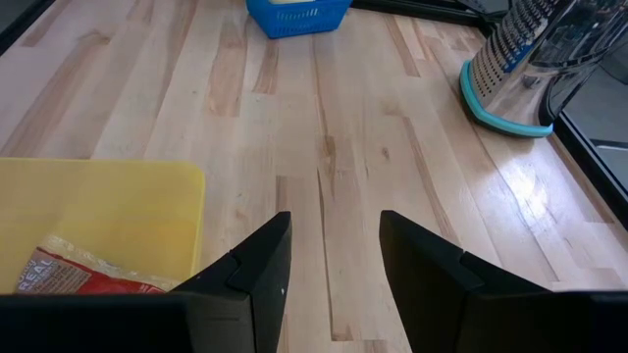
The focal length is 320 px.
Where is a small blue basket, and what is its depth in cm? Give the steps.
Pixel: (287, 20)
Endpoints: (255, 19), (341, 19)
Size in the image = 341 - 255 = 86 px
Real size ~ 13.6 cm
Distance = focal length * real size / size in the image = 320 * 13.6 / 86 = 50.6 cm
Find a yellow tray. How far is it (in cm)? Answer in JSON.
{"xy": [121, 206], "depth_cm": 26.0}
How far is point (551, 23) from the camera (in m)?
0.343
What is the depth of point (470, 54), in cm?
56.6
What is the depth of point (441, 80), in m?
0.496
